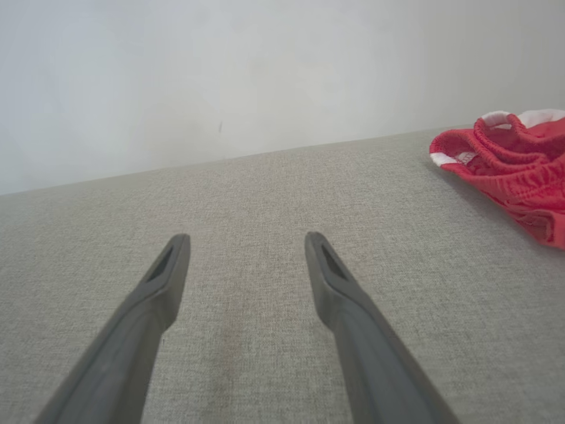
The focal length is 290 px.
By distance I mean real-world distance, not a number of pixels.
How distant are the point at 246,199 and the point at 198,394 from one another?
0.164 m

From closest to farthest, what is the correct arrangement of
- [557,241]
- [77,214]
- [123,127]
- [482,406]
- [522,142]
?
[482,406] → [557,241] → [522,142] → [77,214] → [123,127]

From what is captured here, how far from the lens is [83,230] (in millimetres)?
247

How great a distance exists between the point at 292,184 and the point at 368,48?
29.7 cm

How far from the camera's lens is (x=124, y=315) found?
0.226 ft

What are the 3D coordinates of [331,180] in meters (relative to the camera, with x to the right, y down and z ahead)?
(0.044, -0.029, 0.268)

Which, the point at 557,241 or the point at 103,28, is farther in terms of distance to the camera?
the point at 103,28

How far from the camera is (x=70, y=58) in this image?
440 millimetres

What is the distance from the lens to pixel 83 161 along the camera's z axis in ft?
1.734

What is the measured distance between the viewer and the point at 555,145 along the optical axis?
187mm

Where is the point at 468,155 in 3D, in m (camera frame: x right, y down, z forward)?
(0.149, -0.045, 0.244)

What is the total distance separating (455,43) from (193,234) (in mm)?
465

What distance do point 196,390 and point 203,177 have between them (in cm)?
23.3

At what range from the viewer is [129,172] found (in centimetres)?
54.0

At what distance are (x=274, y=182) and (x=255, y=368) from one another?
0.182m

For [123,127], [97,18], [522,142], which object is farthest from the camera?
[123,127]

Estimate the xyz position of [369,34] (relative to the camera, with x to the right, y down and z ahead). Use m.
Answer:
(0.124, -0.253, 0.434)

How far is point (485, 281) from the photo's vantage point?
0.158m

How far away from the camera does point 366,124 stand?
500 mm

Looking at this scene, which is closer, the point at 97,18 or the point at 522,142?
the point at 522,142

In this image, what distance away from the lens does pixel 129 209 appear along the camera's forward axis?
270mm

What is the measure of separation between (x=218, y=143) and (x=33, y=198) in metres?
0.290

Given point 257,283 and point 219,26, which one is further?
point 219,26
